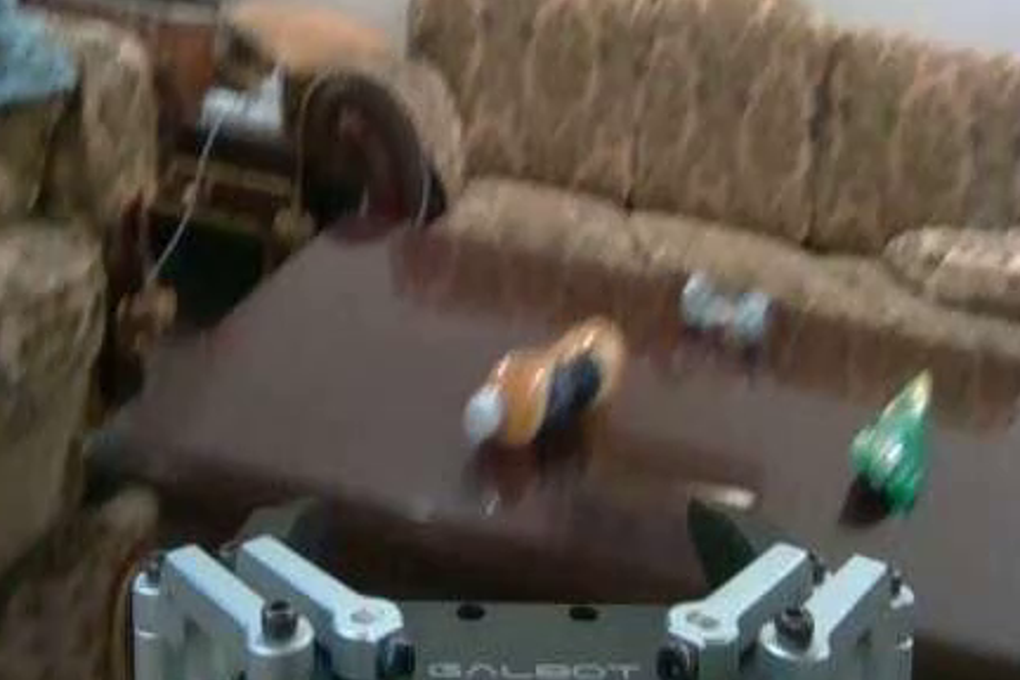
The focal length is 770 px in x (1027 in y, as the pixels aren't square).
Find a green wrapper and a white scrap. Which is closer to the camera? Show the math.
Green wrapper: at (891, 445), depth ≈ 81.2 cm
White scrap: at (726, 308), depth ≈ 118.4 cm
Depths: 81.2 < 118.4
Closer to the camera: green wrapper
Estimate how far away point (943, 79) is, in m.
2.285
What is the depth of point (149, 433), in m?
0.696
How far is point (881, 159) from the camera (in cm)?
229.1
